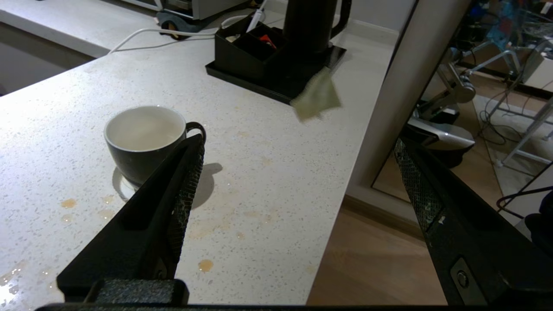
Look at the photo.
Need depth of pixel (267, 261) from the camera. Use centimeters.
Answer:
33.3
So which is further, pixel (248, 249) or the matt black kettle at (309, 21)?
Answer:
matt black kettle at (309, 21)
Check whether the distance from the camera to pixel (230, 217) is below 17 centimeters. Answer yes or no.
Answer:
no
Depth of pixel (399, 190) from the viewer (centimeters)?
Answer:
143.3
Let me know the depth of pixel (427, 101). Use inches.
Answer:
73.8
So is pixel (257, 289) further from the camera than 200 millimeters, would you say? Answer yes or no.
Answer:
yes
